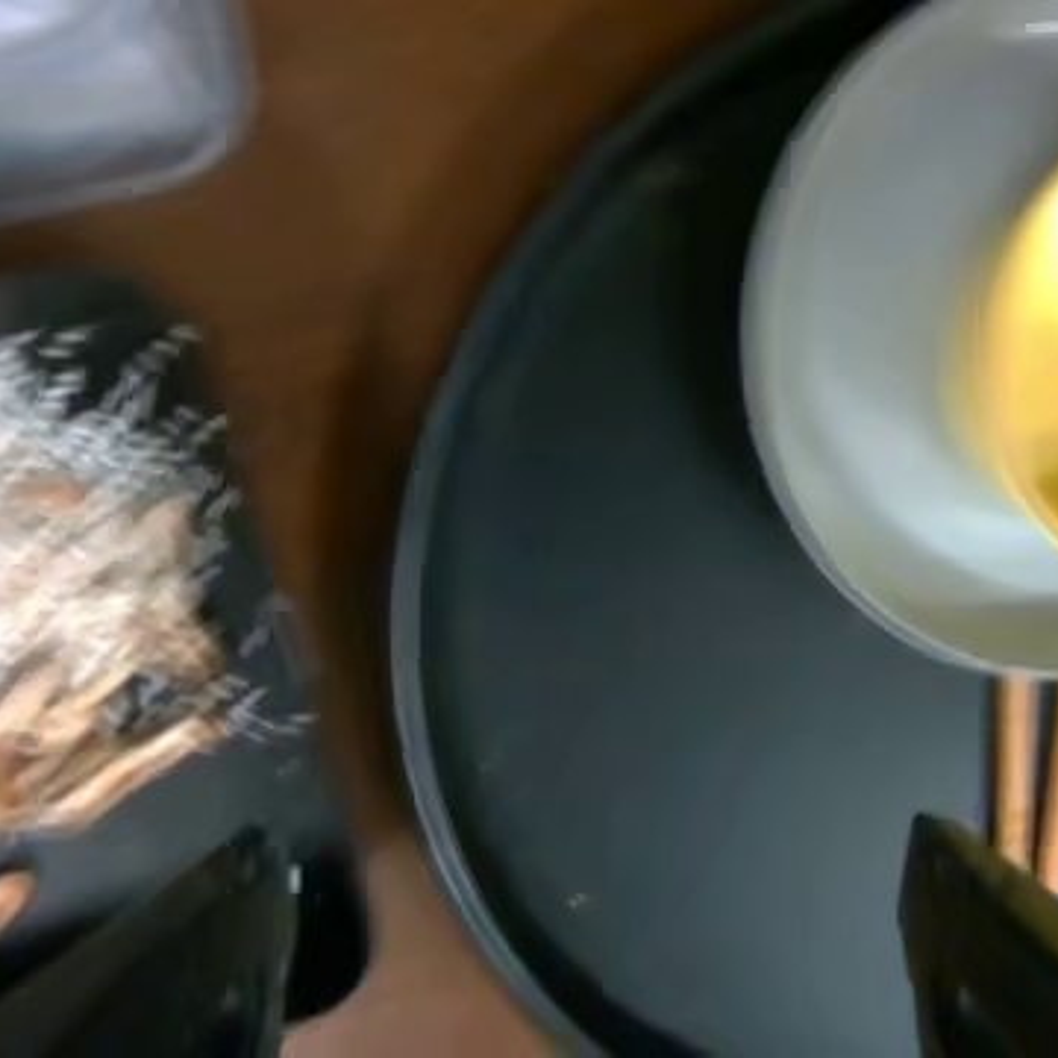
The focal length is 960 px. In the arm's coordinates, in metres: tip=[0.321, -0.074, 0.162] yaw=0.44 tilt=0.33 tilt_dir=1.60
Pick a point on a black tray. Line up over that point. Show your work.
Black tray: at (683, 745)
Going straight down, the gripper lands at: (516, 557)
Offset right in the image ≈ 0.048 m
Offset up in the image ≈ -0.057 m
Image right, in the arm's axes = (cos(yaw), sin(yaw)) = (cos(0.44), sin(0.44)) = (0.905, 0.426)
Image up, in the arm's axes = (-sin(yaw), cos(yaw)) = (-0.426, 0.905)
Move = offset right * image right + offset up * image up = 0.048 * (0.905, 0.426) + (-0.057) * (-0.426, 0.905) = (0.068, -0.031) m
Target = tip + move = (0.321, -0.074) + (0.068, -0.031) = (0.389, -0.105) m
Length of the move = sqrt(0.068^2 + (-0.031)^2) = 0.075 m
Already lined up (within 0.02 m)? 0.075 >= 0.02, so no
